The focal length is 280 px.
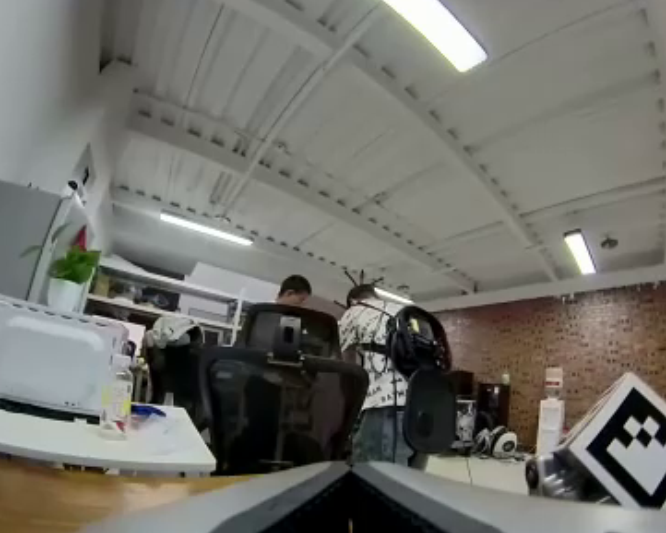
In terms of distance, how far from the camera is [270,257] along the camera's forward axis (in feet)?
14.294

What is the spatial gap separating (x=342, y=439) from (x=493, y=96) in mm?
2289

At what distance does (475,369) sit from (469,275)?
1636mm

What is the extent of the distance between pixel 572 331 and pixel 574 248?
5.699ft

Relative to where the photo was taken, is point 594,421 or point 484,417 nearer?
point 594,421

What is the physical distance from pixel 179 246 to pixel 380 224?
3074 mm

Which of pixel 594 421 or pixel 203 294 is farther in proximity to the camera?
pixel 203 294

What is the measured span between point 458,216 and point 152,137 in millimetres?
3219

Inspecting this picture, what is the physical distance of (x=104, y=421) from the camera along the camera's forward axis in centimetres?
42.2

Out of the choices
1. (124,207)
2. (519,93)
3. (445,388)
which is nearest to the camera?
(445,388)

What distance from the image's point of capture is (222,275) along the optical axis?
4.377 m

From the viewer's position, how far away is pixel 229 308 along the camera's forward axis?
3.998 m

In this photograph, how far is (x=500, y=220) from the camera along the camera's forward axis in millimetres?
3025

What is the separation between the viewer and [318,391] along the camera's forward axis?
0.736 m

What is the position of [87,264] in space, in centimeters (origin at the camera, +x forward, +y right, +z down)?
(66.8, -70.4, -3.7)

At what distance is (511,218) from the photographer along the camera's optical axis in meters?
2.667

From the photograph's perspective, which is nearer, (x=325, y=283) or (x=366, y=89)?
(x=366, y=89)

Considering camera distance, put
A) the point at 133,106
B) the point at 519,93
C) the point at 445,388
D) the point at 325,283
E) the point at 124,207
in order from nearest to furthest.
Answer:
the point at 445,388, the point at 519,93, the point at 133,106, the point at 124,207, the point at 325,283

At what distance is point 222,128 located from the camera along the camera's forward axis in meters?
2.383

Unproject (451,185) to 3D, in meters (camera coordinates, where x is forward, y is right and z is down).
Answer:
(2.701, 1.169, -0.847)

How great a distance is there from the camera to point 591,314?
3164 millimetres

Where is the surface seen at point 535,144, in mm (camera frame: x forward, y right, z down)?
(1957, 1628, -1073)

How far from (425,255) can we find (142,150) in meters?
3.800
